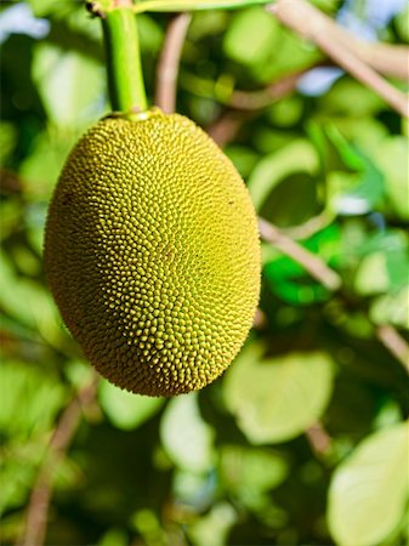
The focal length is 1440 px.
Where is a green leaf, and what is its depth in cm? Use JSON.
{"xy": [277, 393], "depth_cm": 190.3}
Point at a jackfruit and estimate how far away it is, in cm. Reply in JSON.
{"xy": [153, 254], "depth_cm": 140.5}
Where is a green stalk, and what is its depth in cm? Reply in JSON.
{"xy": [124, 60], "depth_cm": 150.7}
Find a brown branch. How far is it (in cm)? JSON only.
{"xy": [170, 62], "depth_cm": 171.9}
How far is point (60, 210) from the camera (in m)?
1.46
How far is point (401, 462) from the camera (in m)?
1.81
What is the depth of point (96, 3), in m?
1.49
